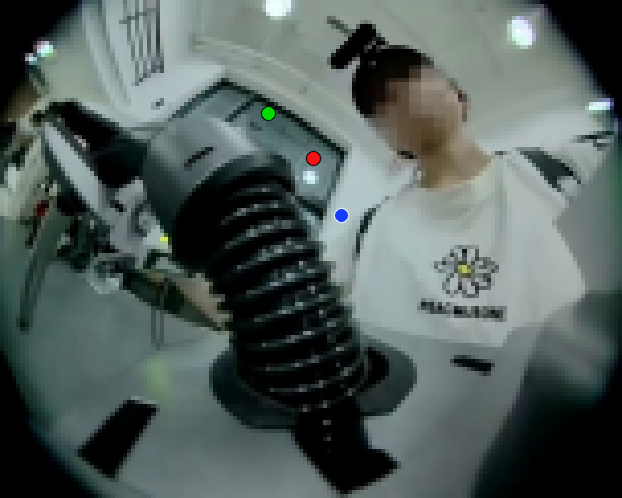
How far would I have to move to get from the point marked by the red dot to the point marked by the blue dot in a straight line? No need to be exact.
The distance separating the point marked by the red dot and the point marked by the blue dot is roughly 1.6m.
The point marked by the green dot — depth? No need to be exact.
Looking through the camera, the point marked by the green dot is about 2.7m away.
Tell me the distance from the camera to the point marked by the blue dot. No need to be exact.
The camera is separated from the point marked by the blue dot by 2.8m.
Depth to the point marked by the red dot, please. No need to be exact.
The distance from the camera to the point marked by the red dot comes out to 3.1m.
